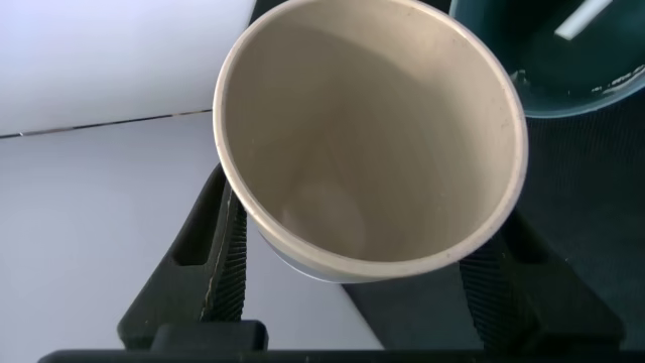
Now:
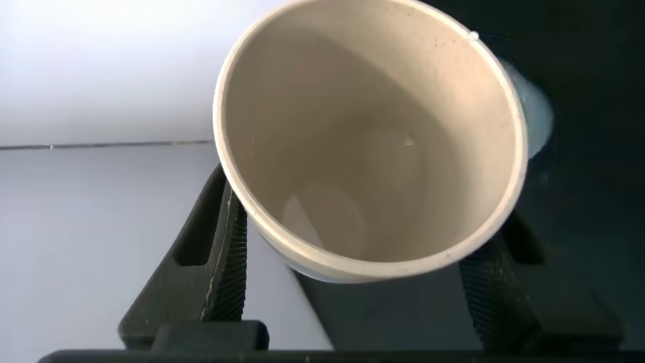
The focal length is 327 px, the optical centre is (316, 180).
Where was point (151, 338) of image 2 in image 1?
on the gripper
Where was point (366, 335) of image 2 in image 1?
[407, 313]
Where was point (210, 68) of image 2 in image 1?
[190, 16]
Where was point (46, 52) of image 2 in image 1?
out of view
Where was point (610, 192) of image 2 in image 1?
out of view
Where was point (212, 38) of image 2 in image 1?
out of view
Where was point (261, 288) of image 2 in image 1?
[281, 269]
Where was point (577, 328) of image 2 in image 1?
on the gripper
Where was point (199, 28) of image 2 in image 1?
out of view
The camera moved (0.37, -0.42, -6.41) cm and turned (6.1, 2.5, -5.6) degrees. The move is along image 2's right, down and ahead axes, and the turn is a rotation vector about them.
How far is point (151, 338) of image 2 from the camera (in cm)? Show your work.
Match in image 1: it moves with the camera, so can't triangulate
Depth by eye: about 6.4 cm
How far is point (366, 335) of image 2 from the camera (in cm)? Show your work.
Match in image 1: (407, 313)
Lens distortion: small
Corrected for the turn = (407, 313) rotated by (-6.1, -2.5, 5.6) degrees = (381, 362)
Disparity in y = 362 - 335 = 27 px
Pixels from centre = 362 - 180 = 182 px
Depth = (focal length * move down - pixels from centre * move ahead) / disparity = (327 * (-0.42) - 182 * (-6.41)) / 27 = (-137.34 - (-1166.62)) / 27 = 1029.28 / 27 = 38.1 cm
